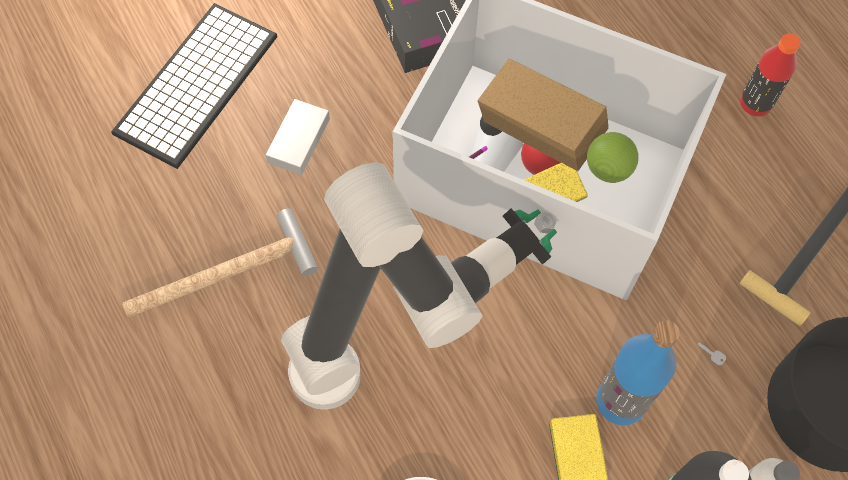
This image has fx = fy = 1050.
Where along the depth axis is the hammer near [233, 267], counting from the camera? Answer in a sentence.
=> The hammer near [233, 267] is at a depth of 161 centimeters.
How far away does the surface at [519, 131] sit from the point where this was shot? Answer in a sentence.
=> The range from the camera to the surface at [519, 131] is 157 centimeters.
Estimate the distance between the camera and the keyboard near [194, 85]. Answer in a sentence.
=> The distance from the camera to the keyboard near [194, 85] is 176 centimeters.
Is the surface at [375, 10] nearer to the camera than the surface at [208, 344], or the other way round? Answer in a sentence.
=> In the depth comparison of the surface at [208, 344] and the surface at [375, 10], the closer one is the surface at [208, 344].
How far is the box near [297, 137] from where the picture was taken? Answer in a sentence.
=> From where the picture was taken, the box near [297, 137] is about 171 centimeters away.
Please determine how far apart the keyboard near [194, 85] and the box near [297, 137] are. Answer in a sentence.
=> The 3D distance between the keyboard near [194, 85] and the box near [297, 137] comes to 21 centimeters.
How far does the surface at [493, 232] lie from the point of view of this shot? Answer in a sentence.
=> The surface at [493, 232] is at a depth of 163 centimeters.
